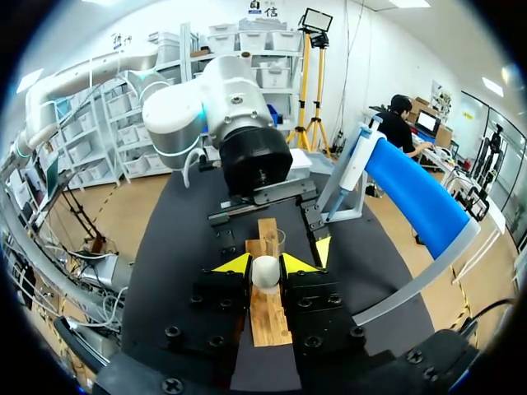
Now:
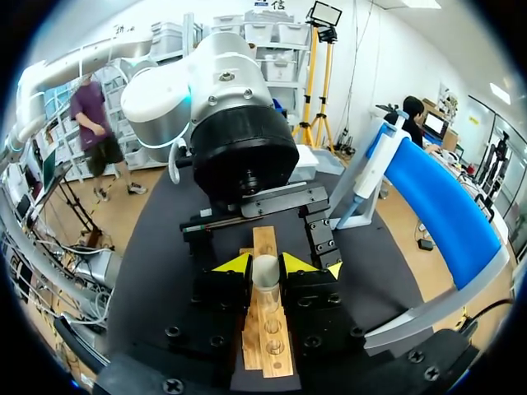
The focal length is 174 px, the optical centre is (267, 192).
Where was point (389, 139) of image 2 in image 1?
[365, 140]
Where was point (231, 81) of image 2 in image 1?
[241, 103]
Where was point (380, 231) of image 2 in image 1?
[370, 223]
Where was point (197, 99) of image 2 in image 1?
[212, 116]
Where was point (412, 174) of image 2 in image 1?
[387, 167]
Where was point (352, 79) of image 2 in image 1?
[345, 82]
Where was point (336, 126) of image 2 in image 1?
[331, 129]
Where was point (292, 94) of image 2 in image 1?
[287, 99]
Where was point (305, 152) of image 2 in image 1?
[300, 155]
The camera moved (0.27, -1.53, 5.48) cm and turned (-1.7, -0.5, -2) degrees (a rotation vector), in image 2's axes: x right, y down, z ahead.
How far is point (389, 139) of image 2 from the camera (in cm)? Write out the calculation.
In image 1: (365, 140)
Lens distortion: too large to triangulate
Depth by eye ≈ 18.3 cm
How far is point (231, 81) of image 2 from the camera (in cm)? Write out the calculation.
In image 1: (241, 103)
Lens distortion: too large to triangulate
Depth by eye ≈ 14.2 cm
